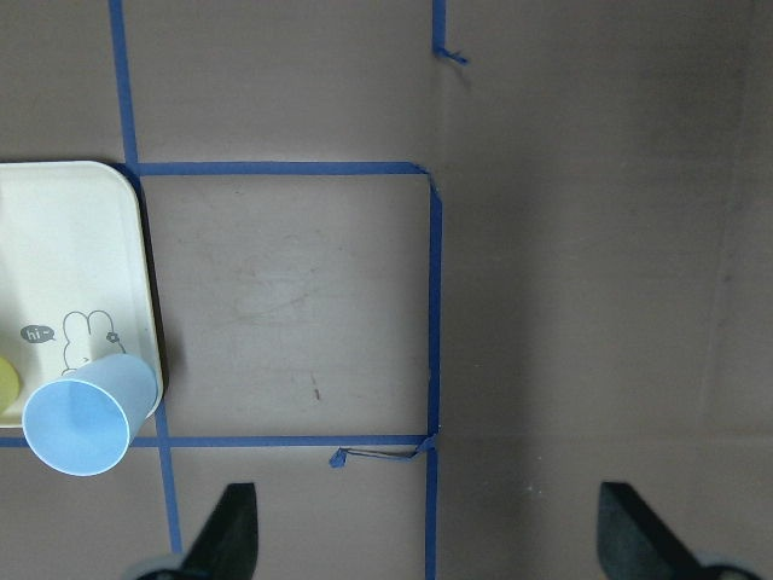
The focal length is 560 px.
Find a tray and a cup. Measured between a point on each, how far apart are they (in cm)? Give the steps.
Tray: pixel (76, 299), depth: about 46.4 cm
Cup: pixel (81, 419), depth: about 45.3 cm
Difference across the image: about 9.8 cm
Depth difference = 46.4 - 45.3 = 1.1 cm
Total distance = sqrt(difference across the image^2 + depth difference^2) = sqrt(9.8^2 + 1.1^2) = 9.9 cm
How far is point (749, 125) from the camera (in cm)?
43.7
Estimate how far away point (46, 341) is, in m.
0.473
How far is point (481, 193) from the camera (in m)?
0.448
